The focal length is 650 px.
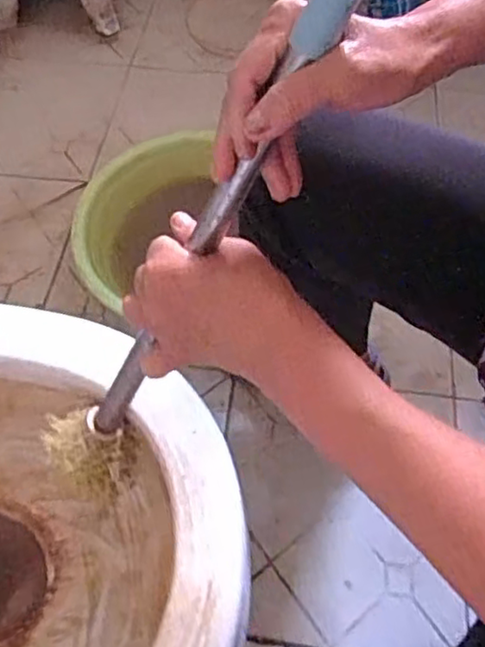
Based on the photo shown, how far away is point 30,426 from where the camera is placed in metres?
0.628

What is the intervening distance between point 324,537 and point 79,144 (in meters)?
0.719

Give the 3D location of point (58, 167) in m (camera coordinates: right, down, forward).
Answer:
(-0.314, -0.271, 1.069)

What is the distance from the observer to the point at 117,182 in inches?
37.03

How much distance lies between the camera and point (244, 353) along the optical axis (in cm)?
35.4

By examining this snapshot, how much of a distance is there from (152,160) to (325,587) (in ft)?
1.977

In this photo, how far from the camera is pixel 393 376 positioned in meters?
0.892

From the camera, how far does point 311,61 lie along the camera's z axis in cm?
30.0

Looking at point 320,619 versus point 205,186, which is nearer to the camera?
point 320,619

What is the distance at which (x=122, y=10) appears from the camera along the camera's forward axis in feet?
3.934

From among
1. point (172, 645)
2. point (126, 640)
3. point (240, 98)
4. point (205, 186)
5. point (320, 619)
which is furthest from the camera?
point (205, 186)

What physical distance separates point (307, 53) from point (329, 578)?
671mm

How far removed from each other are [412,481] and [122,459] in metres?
0.249

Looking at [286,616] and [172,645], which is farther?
[286,616]

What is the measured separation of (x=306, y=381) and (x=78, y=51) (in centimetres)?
107.3

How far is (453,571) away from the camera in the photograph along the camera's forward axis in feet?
1.010

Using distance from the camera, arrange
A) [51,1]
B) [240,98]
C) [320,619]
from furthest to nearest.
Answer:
[51,1] → [320,619] → [240,98]

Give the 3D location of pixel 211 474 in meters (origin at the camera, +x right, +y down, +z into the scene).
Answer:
(-0.021, 0.096, 0.481)

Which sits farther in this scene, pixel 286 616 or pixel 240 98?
pixel 286 616

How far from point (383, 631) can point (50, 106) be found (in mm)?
930

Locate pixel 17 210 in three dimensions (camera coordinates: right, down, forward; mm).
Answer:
(-365, -192, 1037)

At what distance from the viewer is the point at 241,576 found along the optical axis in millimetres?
456

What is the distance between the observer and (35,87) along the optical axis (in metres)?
1.136
